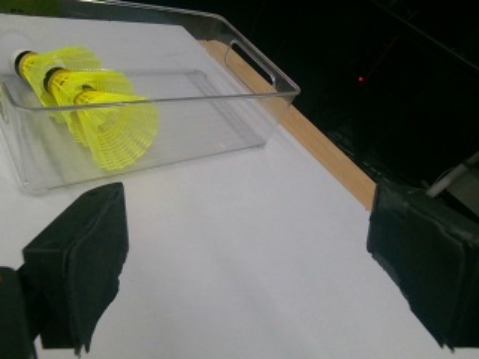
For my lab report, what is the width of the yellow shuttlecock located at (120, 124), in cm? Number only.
5.1
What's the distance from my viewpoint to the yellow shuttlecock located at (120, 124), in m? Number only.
0.229
